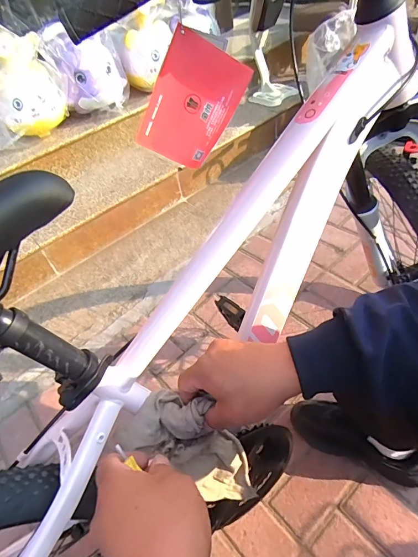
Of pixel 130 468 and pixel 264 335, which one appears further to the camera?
pixel 264 335

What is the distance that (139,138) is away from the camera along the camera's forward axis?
43.5 cm

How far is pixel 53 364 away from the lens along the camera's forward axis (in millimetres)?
325

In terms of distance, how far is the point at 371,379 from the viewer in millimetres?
314

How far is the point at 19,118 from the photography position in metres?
1.20

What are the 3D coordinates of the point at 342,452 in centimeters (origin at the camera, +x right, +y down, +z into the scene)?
(28.3, 37.0, 75.6)

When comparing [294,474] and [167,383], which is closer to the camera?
[294,474]

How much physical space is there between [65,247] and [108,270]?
164mm

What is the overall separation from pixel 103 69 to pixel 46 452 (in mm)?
1292

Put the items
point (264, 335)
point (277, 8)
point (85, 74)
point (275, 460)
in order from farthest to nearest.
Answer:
1. point (277, 8)
2. point (85, 74)
3. point (275, 460)
4. point (264, 335)

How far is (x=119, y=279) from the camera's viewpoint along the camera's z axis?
1239 millimetres

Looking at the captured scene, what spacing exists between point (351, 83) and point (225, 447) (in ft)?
1.43

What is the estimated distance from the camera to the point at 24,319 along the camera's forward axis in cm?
30.4

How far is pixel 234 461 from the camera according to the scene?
1.443 feet

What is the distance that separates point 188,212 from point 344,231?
0.60 m

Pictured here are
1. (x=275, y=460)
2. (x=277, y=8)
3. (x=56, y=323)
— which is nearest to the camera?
(x=275, y=460)

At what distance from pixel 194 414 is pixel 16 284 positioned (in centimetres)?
103.1

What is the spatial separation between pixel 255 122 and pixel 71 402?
1.71m

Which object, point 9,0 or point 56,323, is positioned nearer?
point 56,323

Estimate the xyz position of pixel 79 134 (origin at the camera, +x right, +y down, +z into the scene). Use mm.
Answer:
(-479, -534, 1315)

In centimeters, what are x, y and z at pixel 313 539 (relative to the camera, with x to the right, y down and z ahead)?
(19.8, 49.2, 67.2)

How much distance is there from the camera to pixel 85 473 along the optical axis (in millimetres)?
367

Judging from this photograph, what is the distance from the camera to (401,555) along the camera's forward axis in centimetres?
63.6
